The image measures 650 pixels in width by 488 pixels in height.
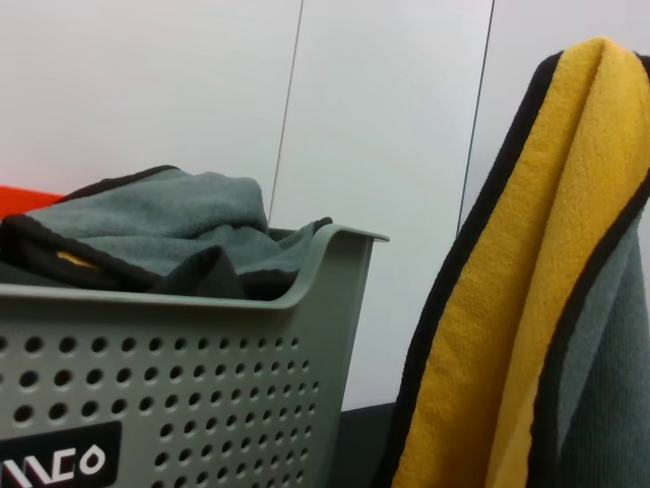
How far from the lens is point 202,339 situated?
8.98 inches

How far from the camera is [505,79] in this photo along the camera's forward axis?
0.892m

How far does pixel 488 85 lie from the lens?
0.904m

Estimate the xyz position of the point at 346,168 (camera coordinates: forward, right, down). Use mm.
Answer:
(682, 32, -87)

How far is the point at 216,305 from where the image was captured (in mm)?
219

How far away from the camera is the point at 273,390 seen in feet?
0.860

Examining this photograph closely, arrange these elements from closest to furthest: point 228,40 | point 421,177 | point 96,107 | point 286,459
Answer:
point 286,459
point 96,107
point 228,40
point 421,177

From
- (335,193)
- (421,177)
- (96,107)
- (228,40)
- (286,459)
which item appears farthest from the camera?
(421,177)

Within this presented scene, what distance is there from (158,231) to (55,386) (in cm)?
13.5

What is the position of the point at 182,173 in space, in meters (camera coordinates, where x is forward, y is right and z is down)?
(0.457, -0.100, -0.055)

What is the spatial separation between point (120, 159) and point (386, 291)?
0.390 m

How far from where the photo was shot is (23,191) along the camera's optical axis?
41.8 cm

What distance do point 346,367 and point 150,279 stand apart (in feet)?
0.349

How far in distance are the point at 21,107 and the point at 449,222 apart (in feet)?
1.935

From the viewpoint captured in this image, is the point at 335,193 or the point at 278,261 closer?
the point at 278,261

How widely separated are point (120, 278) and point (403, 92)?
1.846 ft

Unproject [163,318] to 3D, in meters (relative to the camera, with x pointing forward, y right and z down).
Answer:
(0.211, -0.053, 0.024)

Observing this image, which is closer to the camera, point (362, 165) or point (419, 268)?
point (362, 165)

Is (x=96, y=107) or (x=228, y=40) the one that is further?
(x=228, y=40)

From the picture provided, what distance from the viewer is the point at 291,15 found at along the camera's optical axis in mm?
600

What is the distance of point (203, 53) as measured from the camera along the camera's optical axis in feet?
1.726

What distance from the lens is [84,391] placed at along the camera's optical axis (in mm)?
194

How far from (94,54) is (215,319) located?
12.14 inches
